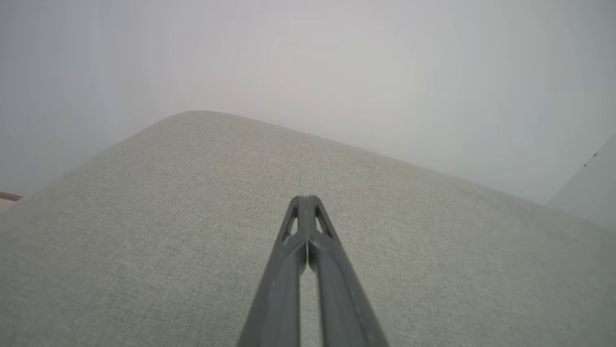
Distance to the point at (x=55, y=113) exceeds distance to the point at (x=127, y=169) by how much? (in cm)
41.4
depth from camera for the point at (x=62, y=182)
(in cm)
25.0
What depth would a depth sensor at the camera report for the point at (x=532, y=32)? (in cm)
48.8
How much farther than the point at (x=497, y=314) is the point at (x=283, y=151) from the camera? (in cm)
17.2
Has the point at (x=264, y=31) got more than 27 cm of space between it and the camera?
yes
